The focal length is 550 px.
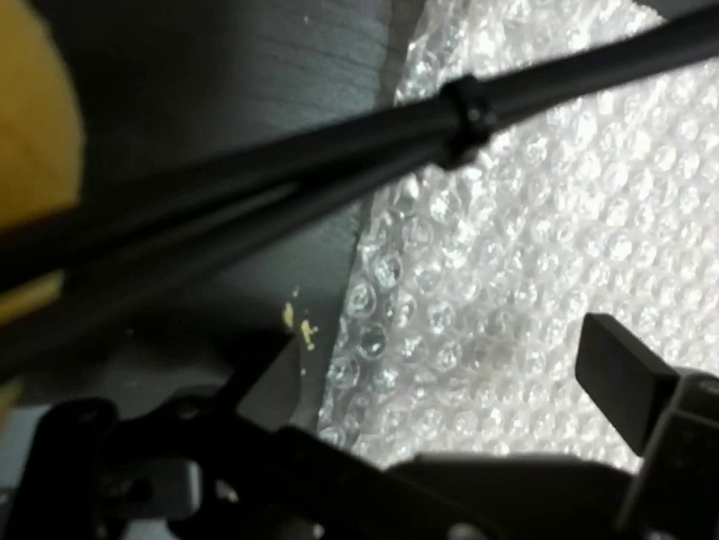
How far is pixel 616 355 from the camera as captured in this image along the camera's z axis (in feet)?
0.471

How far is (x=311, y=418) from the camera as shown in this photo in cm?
9.7

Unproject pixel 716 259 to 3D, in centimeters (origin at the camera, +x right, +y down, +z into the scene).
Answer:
(12.9, -0.4, 20.9)

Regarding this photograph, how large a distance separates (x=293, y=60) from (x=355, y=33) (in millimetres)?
19

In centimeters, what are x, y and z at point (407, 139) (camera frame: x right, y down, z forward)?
(0.7, -2.0, 8.5)

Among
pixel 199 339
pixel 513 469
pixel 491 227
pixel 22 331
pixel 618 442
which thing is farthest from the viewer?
pixel 618 442

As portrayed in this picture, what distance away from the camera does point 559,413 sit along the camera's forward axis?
0.195m

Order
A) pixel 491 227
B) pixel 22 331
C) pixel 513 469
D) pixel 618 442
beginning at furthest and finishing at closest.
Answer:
pixel 618 442 > pixel 491 227 > pixel 513 469 > pixel 22 331

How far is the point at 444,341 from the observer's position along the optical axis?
0.557 ft

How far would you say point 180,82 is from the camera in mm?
131

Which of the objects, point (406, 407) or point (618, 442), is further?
point (618, 442)

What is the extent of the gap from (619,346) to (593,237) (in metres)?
0.051

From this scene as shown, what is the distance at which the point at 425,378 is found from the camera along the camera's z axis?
0.170 metres

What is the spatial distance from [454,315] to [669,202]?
0.086 metres

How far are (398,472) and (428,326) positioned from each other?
0.078 meters

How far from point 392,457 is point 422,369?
0.098ft

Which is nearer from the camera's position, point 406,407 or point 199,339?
point 199,339

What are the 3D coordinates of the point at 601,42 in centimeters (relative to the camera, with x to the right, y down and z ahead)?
(7.2, -6.8, 17.0)

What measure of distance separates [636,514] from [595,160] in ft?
0.413

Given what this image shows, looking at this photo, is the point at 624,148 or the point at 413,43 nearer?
the point at 413,43

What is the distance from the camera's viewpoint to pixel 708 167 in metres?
0.195

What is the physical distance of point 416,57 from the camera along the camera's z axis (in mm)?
152

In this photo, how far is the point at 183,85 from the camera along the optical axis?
13.1 cm
